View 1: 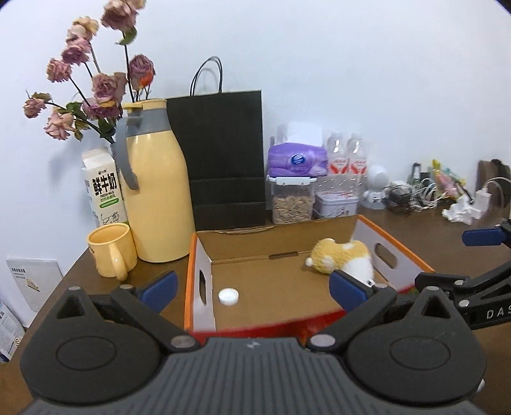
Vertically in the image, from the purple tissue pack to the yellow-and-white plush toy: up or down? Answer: down
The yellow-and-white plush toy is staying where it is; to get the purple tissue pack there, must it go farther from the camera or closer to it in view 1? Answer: closer
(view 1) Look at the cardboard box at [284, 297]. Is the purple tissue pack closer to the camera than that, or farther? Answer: farther
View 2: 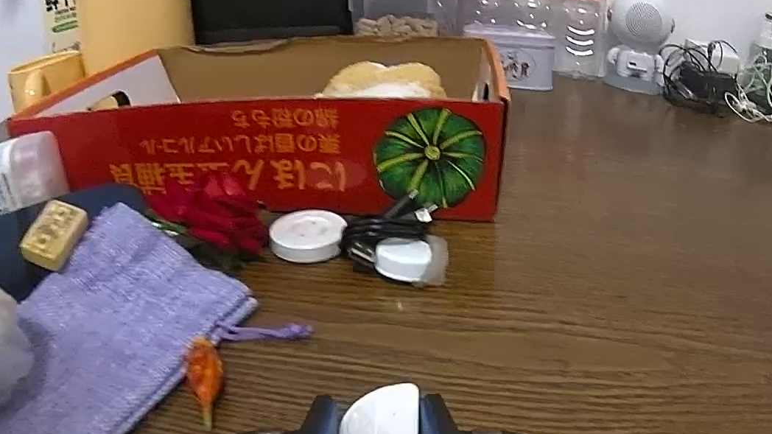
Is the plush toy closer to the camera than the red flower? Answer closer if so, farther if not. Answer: farther
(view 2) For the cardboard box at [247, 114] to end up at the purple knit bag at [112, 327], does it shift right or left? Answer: left
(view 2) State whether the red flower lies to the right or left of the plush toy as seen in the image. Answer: left
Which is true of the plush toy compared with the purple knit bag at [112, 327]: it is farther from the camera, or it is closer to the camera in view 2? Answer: farther
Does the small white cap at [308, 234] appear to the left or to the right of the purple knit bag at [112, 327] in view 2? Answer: right
